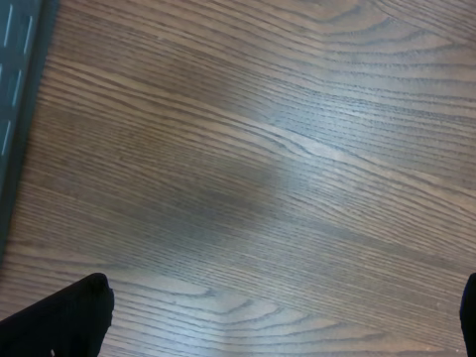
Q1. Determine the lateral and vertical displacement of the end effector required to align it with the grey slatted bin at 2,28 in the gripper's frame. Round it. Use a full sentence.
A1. Aligning the claw with the grey slatted bin at 2,28 in the tool frame takes 16 centimeters left and 7 centimeters up.

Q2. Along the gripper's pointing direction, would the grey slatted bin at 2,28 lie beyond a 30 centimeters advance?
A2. No

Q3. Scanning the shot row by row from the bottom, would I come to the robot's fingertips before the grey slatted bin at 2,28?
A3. Yes.

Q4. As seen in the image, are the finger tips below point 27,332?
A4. No.

